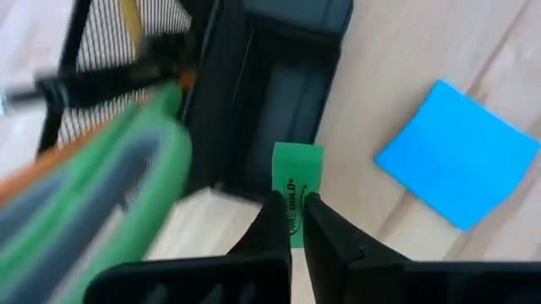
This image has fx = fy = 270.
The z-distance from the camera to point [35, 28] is 207 millimetres.
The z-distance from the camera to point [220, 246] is 200 millimetres.
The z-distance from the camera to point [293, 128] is 192 millimetres.
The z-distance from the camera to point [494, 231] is 183 millimetres.
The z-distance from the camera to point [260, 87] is 192 millimetres.
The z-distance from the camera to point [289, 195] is 102 millimetres.
